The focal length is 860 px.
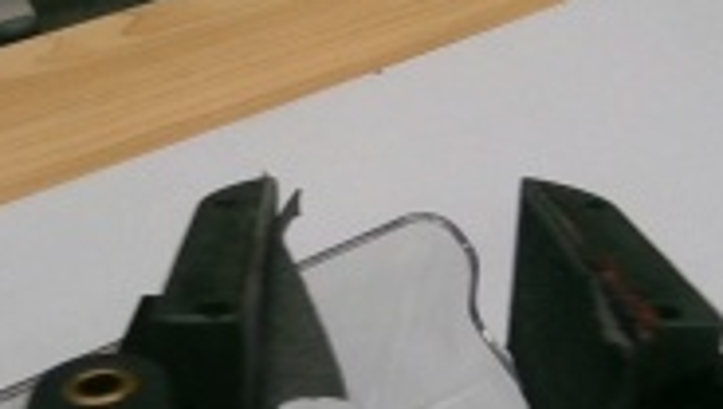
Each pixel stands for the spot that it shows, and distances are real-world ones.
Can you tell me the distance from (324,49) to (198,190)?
110mm

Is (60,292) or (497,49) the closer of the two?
(60,292)

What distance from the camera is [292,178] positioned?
0.989 feet

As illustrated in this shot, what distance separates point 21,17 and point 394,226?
1288 mm

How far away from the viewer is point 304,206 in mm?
295

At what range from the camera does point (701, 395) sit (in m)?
0.076

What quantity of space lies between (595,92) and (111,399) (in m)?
0.304

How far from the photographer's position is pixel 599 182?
315 mm

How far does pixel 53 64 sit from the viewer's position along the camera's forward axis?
1.160 ft

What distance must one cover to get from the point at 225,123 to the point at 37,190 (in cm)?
7.8

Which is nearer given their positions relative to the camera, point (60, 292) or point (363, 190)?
point (60, 292)

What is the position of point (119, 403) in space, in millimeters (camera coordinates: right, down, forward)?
(-19, 16, 67)

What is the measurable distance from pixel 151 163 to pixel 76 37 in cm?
10.1

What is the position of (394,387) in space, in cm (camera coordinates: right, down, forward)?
(0.8, 4.5, 20.9)

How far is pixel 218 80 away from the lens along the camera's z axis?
0.358 metres

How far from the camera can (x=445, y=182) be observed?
1.010ft

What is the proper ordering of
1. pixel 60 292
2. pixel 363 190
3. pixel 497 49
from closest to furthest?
pixel 60 292
pixel 363 190
pixel 497 49

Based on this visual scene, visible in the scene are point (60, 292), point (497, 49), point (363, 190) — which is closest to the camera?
point (60, 292)

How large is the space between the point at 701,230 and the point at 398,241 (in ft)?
0.587

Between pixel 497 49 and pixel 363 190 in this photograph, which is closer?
pixel 363 190

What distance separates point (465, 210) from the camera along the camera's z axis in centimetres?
30.0

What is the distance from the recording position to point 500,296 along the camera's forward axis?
0.916 ft

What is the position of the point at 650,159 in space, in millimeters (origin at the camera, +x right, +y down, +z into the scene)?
(107, -17, 323)
